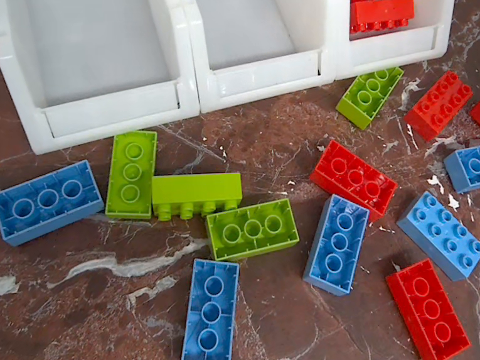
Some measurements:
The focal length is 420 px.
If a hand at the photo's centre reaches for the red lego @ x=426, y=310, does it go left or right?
right
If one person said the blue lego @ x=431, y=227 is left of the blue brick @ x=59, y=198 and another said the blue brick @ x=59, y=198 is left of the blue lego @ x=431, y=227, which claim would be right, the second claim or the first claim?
the second claim
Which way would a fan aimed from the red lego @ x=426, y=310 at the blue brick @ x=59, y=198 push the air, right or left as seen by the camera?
left
